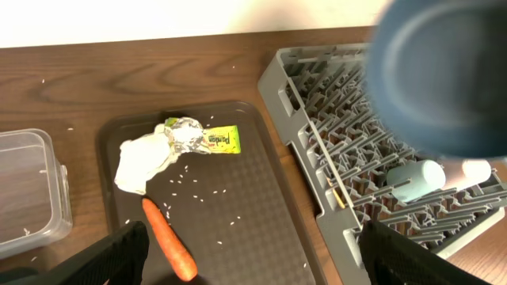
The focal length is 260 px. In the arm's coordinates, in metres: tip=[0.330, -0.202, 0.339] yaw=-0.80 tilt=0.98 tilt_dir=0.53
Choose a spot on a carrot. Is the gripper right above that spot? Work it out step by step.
Carrot: pixel (178, 256)
Spot straight below the gripper: (178, 265)
Gap right in the picture ≈ -0.002 m
Gap up in the picture ≈ 0.010 m
Picture right, in the arm's axes = (cos(yaw), sin(yaw)) = (cos(-0.80), sin(-0.80)) = (0.697, -0.717)
Picture up, in the arm's axes = (-sin(yaw), cos(yaw)) = (0.717, 0.697)
Move = gap right × picture right + gap up × picture up = -0.002 × (0.697, -0.717) + 0.010 × (0.717, 0.697) = (0.006, 0.008) m
Goal = tip + move = (0.330, -0.202) + (0.006, 0.008) = (0.336, -0.194) m
Length of the move = √(0.006² + 0.008²) = 0.010 m
Lined up (within 0.02 m)? 0.010 < 0.02, so yes
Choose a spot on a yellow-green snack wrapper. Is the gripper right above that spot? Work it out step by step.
Yellow-green snack wrapper: pixel (220, 142)
Spot straight below the gripper: (178, 265)
Gap right in the picture ≈ 0.049 m
Gap up in the picture ≈ 0.211 m
Picture right, in the arm's axes = (cos(yaw), sin(yaw)) = (cos(-0.80), sin(-0.80)) = (0.697, -0.717)
Picture up, in the arm's axes = (-sin(yaw), cos(yaw)) = (0.717, 0.697)
Move = gap right × picture right + gap up × picture up = 0.049 × (0.697, -0.717) + 0.211 × (0.717, 0.697) = (0.185, 0.112) m
Goal = tip + move = (0.330, -0.202) + (0.185, 0.112) = (0.515, -0.090) m
Length of the move = √(0.185² + 0.112²) = 0.216 m
Lined up (within 0.02 m)? 0.216 ≥ 0.02, so no
